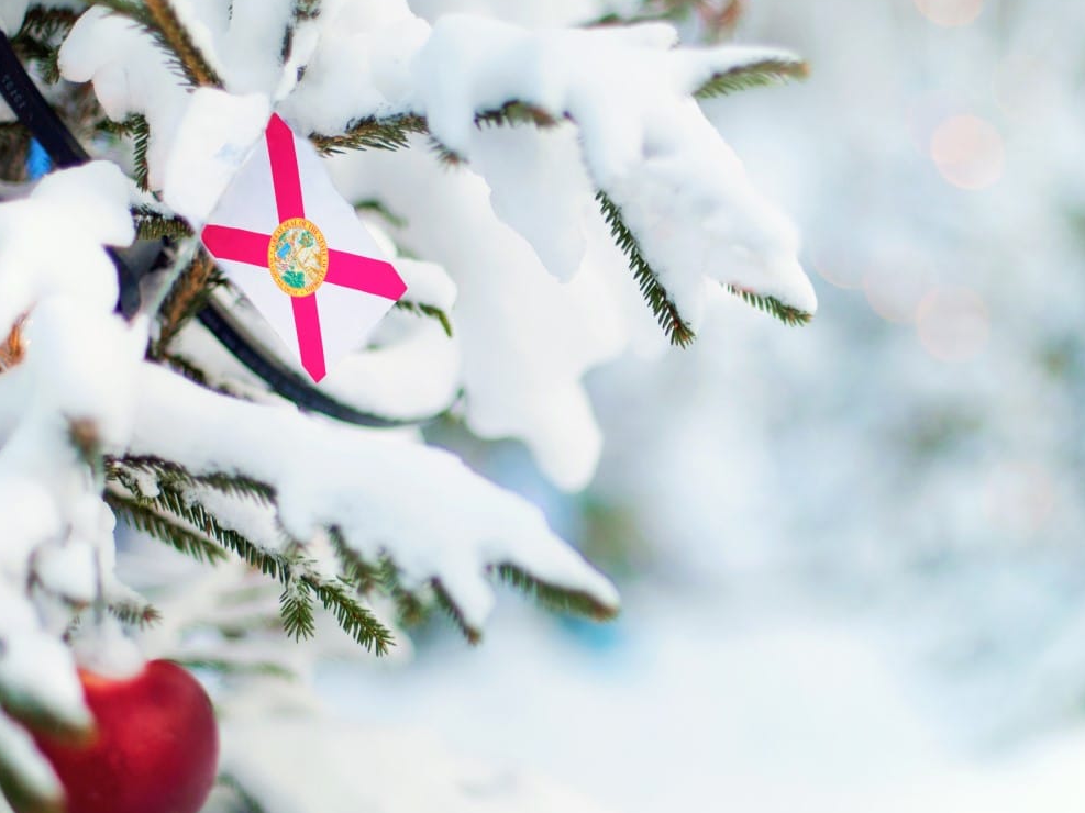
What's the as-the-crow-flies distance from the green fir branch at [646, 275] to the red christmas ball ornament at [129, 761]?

24.3 centimetres

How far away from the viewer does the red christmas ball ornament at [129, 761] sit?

47.9 centimetres

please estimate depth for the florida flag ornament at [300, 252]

49.6 centimetres

